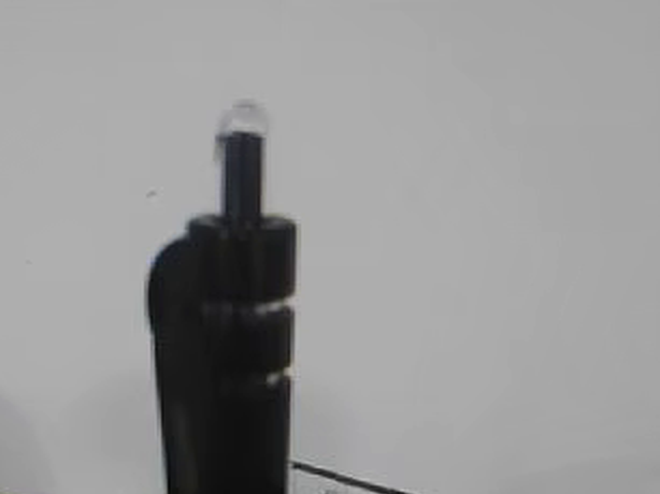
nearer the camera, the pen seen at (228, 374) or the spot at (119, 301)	The pen seen at (228, 374)
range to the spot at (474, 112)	520 millimetres
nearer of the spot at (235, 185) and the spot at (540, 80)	The spot at (235, 185)
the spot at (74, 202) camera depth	485 millimetres
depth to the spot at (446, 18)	575 millimetres
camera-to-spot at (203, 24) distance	583 millimetres
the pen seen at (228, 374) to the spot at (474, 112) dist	428 millimetres
